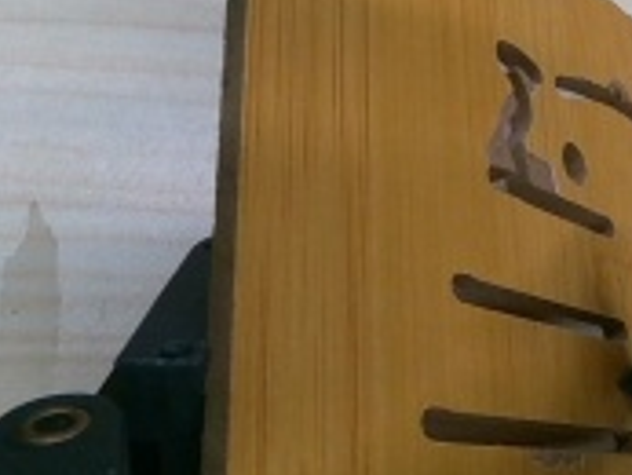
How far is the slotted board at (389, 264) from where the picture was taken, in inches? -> The camera is 3.1 in from the slotted board at (389, 264).
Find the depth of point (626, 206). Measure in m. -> Estimated at 0.120 m.
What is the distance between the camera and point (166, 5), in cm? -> 16.7 cm or so.
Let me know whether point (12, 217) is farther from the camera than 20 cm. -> no
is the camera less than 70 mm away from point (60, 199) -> no
